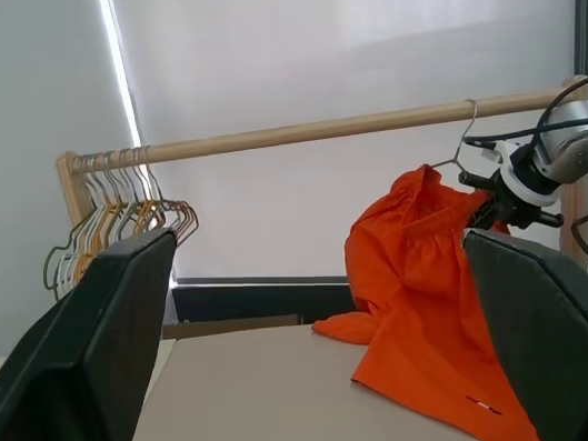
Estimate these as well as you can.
Question: Please give distance of the wooden rail at pixel (335,127) from point (398,237). Use centimetres. Answer in a sentence.
Answer: The wooden rail at pixel (335,127) and point (398,237) are 19.8 cm apart.

Question: Could you work out the distance between point (549,12) and point (414,116), in centimetres? Answer in a sentence.
Answer: distance from point (549,12) to point (414,116) is roughly 63.7 cm

Question: which one is more distant point (469,337) or the wooden rail at pixel (335,127)
Answer in a sentence.
Answer: Between the wooden rail at pixel (335,127) and point (469,337), the one that lies farther from the camera is the wooden rail at pixel (335,127).

Question: From this vantage point, how far off is point (101,31), in centimetres? Answer in a sentence.
Answer: From the lens, point (101,31) is about 127.0 cm away.

Question: what depth is point (454,191) at
Use centimetres. Answer in a sentence.
Answer: Looking through the camera, point (454,191) is about 63.0 cm away.

Question: Camera-to-point (398,237) range, in centimetres? Answer in a sentence.
Answer: From the viewpoint of this photo, point (398,237) is 64.8 cm away.

Question: Give me the depth of point (549,12). Use centimetres. Answer in a sentence.
Answer: The distance from the camera to point (549,12) is 102.5 cm.

